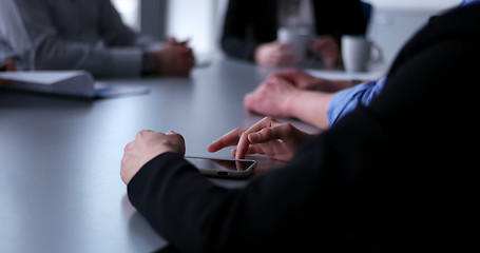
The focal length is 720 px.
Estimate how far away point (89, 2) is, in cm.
218.9
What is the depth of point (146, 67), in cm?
195.2
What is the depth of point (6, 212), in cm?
90.2
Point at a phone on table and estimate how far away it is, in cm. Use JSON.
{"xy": [223, 167], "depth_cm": 102.9}
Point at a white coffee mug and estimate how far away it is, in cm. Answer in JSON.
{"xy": [359, 53], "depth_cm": 213.8}
